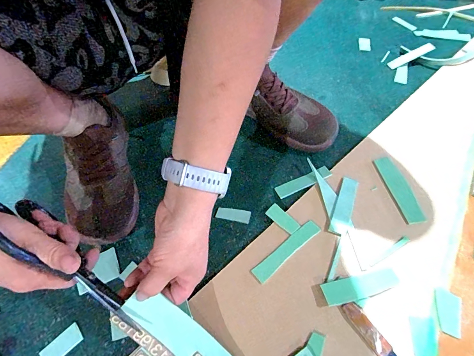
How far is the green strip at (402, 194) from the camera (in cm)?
40.8
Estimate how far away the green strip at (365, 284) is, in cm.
33.5
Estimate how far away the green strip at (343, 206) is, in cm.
39.6
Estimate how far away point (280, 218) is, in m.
0.387
